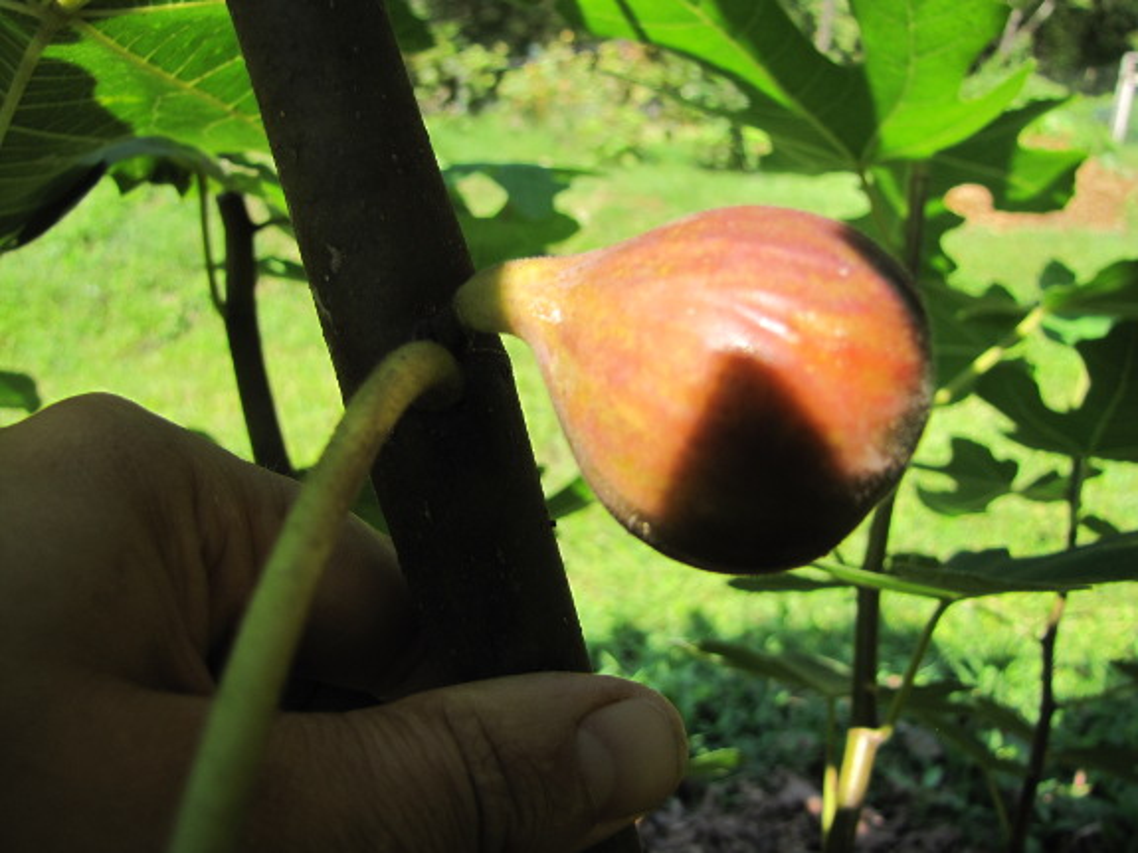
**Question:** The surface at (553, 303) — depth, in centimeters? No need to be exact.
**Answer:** Its depth is about 25 cm.

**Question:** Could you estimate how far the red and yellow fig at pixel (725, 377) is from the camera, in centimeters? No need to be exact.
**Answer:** 24 cm from the camera.

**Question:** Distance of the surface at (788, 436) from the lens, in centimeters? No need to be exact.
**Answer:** 24 cm, roughly.

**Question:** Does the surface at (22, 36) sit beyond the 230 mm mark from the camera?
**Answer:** yes

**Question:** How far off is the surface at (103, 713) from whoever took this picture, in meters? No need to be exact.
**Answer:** Somewhere near 0.26 m.

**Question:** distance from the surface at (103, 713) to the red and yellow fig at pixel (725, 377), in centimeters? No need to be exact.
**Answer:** Straight line: 10 cm.

